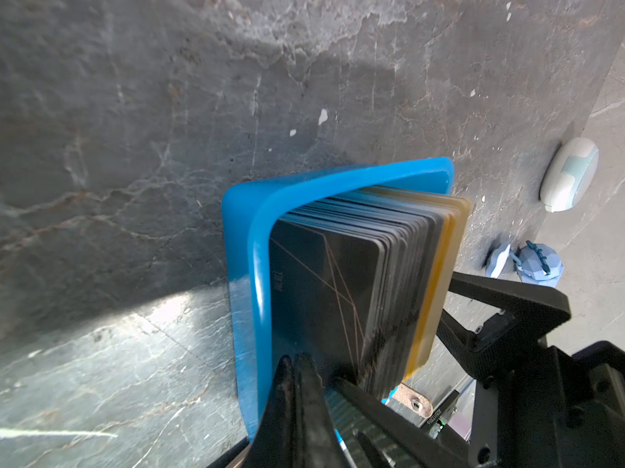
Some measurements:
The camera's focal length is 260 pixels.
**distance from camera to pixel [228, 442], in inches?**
About 5.8 inches.

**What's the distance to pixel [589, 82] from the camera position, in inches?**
15.6 inches from the camera.

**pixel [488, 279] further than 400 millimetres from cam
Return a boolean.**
False

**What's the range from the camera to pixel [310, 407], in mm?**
73 millimetres from the camera.

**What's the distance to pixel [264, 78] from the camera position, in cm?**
Depth: 8.8 centimetres.

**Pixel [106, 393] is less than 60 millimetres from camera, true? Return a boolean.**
False

